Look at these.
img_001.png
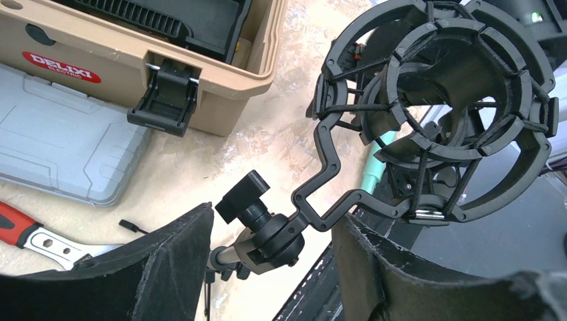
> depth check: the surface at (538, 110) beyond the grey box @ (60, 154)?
no
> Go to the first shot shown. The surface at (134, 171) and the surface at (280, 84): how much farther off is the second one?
~13.7 centimetres
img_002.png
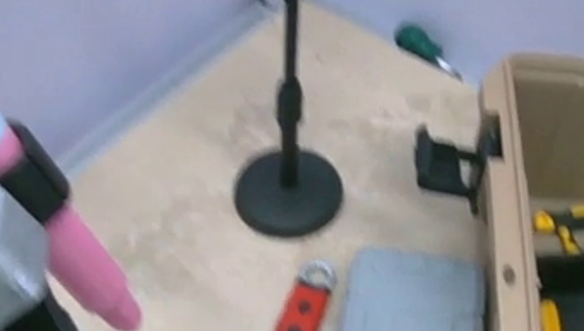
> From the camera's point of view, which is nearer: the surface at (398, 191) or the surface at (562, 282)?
the surface at (562, 282)
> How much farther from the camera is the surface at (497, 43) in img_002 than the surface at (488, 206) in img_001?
73.4 centimetres
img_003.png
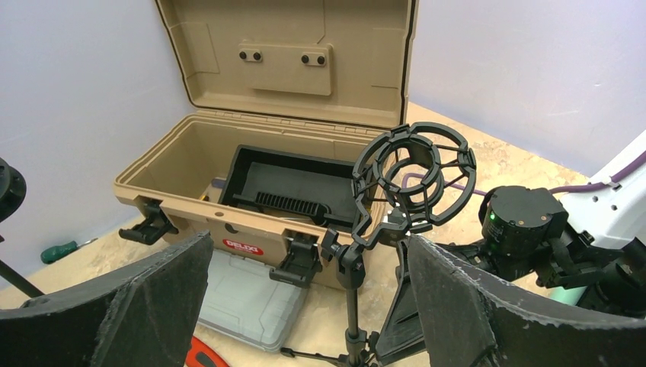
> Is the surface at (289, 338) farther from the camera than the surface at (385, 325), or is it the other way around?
the surface at (289, 338)
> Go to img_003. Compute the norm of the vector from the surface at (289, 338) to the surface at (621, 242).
~43.8 centimetres
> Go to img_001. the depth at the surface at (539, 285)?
~3.3 centimetres
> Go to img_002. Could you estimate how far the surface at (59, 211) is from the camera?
~37.8 centimetres
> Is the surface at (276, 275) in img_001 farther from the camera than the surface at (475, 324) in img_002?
no
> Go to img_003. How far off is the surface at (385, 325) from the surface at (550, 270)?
~19.4 centimetres
